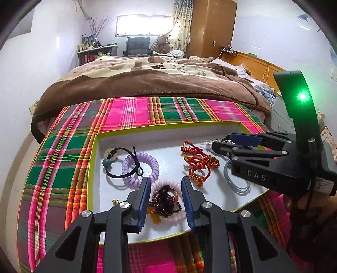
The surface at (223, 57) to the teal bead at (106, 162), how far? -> Roughly 246.0 cm.
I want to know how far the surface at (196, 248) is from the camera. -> Roughly 10.8 cm.
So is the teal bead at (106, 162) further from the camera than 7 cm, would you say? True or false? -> True.
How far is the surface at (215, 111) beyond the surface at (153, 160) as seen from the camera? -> Roughly 15.3 cm.
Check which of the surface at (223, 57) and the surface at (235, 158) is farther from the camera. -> The surface at (223, 57).
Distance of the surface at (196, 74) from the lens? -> Roughly 92.1 cm.
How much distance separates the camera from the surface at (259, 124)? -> Roughly 32.1 cm.
